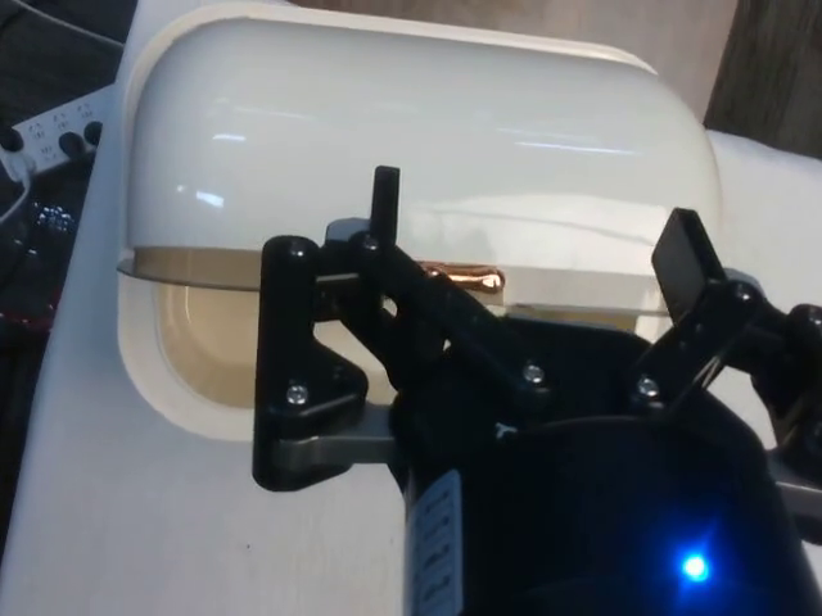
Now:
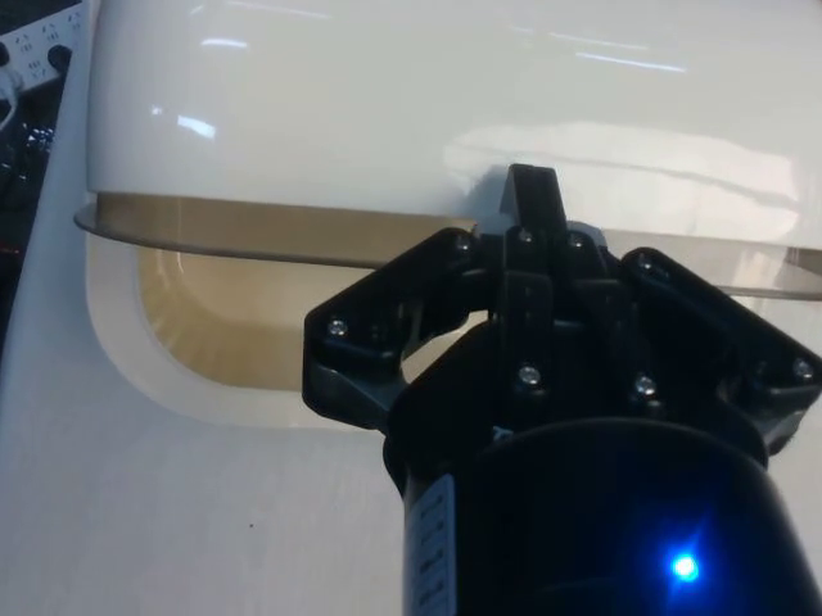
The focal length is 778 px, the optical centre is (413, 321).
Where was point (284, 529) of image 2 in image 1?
[277, 545]
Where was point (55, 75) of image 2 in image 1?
[66, 158]
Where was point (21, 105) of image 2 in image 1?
[33, 187]
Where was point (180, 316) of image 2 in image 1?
[189, 355]
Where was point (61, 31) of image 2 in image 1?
[71, 120]
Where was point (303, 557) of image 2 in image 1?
[294, 571]
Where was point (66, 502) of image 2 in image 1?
[86, 523]
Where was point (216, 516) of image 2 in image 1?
[217, 535]
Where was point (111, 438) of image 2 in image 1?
[126, 465]
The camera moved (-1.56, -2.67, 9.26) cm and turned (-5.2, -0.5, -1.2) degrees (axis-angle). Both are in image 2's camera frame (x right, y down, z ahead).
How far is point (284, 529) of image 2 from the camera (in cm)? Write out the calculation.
Match in image 1: (277, 545)
Lens distortion: small
With the camera's turn undone = (277, 545) rotated by (5.2, 0.5, 1.2) degrees = (283, 467)
Parallax in y = 467 - 529 = -62 px
Pixels from centre = 467 - 321 = 146 px
Depth = (focal length * move down - pixels from centre * move ahead) / parallax = (778 * (-2.67) - 146 * 9.26) / (-62) = (-2077.26 - 1351.96) / (-62) = -3429.22 / (-62) = 55.3 cm
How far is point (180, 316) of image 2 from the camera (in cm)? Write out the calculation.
Match in image 1: (189, 355)
Lens distortion: small
With the camera's turn undone = (189, 355) rotated by (5.2, 0.5, 1.2) degrees = (196, 280)
Parallax in y = 280 - 316 = -36 px
Pixels from centre = 280 - 321 = -41 px
Depth = (focal length * move down - pixels from centre * move ahead) / parallax = (778 * (-2.67) - (-41) * 9.26) / (-36) = (-2077.26 - (-379.66)) / (-36) = -1697.6 / (-36) = 47.2 cm
